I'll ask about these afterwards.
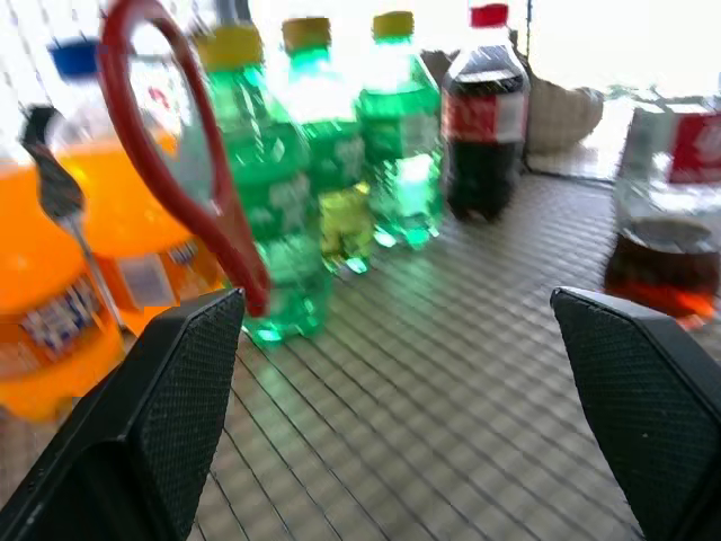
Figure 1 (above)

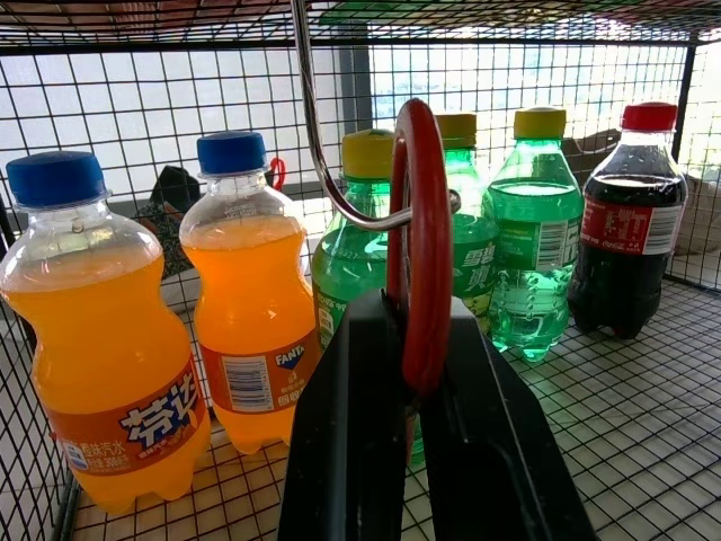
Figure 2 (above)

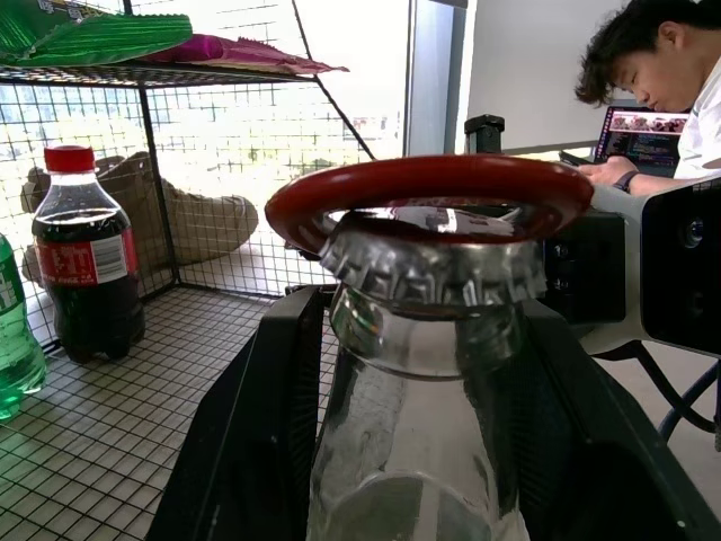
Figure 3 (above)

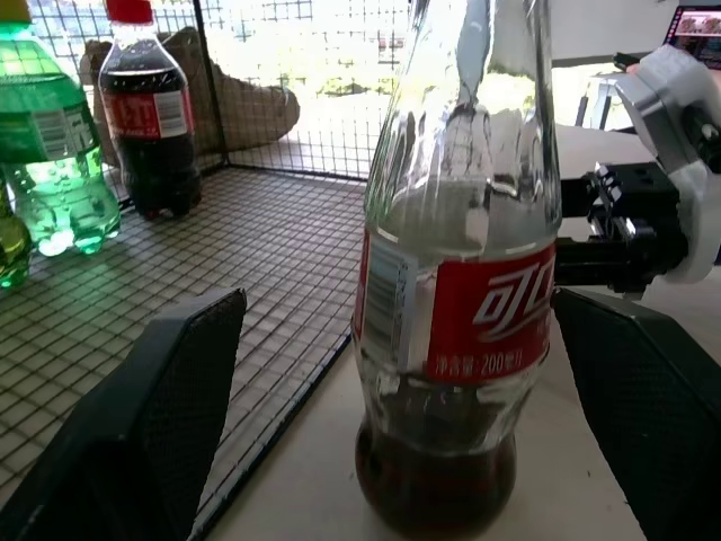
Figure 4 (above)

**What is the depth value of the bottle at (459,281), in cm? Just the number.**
10.3

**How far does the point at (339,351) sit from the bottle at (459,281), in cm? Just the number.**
13.0

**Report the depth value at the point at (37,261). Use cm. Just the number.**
30.1

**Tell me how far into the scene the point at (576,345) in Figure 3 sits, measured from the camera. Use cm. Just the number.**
7.5

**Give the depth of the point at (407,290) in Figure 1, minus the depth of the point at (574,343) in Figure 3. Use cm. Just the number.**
21.7

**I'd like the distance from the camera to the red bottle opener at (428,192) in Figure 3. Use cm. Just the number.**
5.7

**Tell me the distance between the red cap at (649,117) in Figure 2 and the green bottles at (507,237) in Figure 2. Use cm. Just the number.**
12.6

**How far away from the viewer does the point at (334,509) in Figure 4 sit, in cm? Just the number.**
15.5

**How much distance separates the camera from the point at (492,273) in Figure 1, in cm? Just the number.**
29.9

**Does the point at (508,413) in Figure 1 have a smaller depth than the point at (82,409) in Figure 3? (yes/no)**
Yes.

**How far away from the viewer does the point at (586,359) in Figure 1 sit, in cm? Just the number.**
8.7

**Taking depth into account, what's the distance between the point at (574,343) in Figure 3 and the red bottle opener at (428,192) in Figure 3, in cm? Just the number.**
4.0

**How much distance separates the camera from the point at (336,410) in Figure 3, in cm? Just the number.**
8.2

